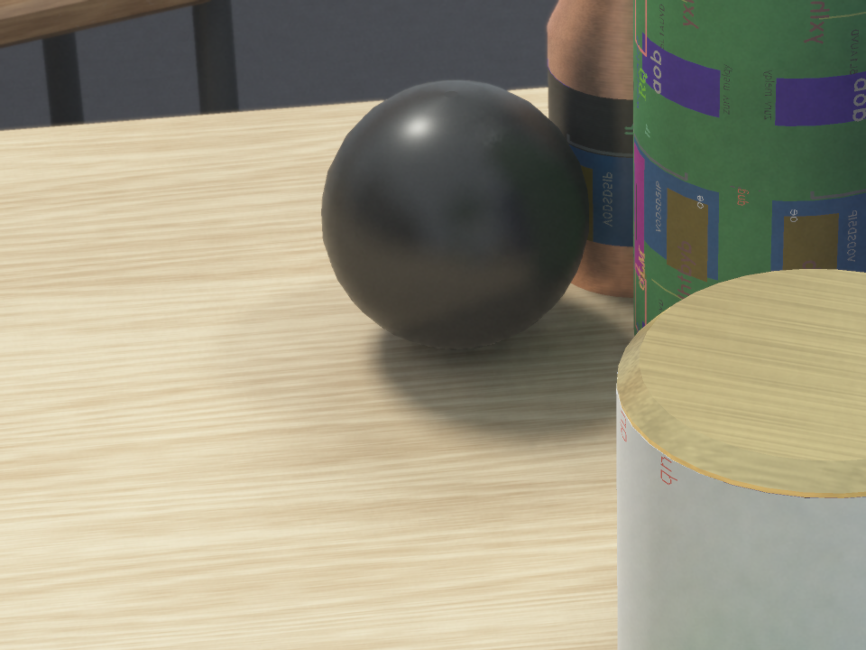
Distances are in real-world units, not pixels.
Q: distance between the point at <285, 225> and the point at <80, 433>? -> 110 mm
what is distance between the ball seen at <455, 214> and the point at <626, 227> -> 67 mm
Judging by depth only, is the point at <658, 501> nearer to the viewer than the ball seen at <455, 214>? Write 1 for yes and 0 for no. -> 1
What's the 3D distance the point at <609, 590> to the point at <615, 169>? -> 133 mm
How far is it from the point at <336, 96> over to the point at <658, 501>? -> 2473 mm
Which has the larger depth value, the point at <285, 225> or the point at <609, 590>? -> the point at <285, 225>
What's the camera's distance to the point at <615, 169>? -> 789 mm
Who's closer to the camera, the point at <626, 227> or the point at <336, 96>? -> the point at <626, 227>
